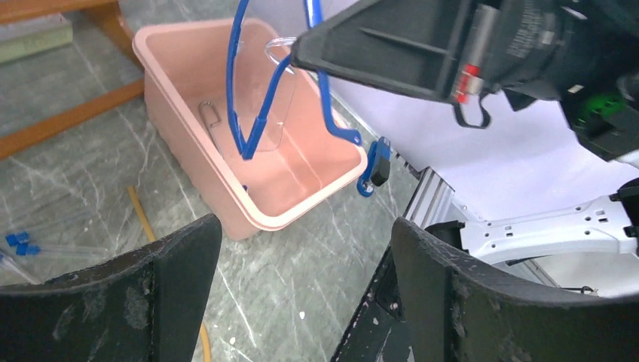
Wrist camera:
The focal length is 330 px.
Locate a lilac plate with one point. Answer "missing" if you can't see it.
missing
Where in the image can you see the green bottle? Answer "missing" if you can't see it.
missing
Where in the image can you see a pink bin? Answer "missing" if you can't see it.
(192,143)
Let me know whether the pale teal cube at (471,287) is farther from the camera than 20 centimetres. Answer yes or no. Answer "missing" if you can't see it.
missing
